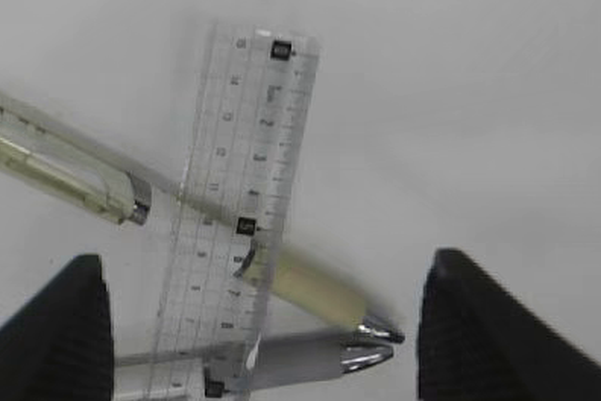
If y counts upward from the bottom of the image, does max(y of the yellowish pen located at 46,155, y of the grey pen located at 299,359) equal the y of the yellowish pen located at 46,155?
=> yes
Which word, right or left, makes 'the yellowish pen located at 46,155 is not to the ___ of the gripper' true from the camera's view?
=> right
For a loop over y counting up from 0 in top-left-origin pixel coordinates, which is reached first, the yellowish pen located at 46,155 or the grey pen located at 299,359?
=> the yellowish pen
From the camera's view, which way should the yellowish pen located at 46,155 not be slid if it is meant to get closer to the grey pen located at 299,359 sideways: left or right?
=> left
